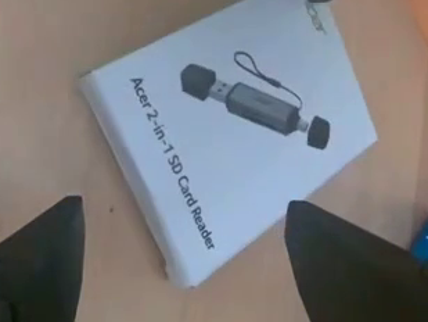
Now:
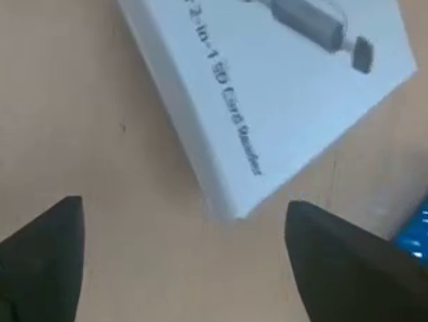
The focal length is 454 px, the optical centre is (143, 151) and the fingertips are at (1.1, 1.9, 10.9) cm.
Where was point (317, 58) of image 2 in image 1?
[272, 141]
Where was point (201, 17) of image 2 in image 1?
[158, 119]
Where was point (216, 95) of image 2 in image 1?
[172, 183]
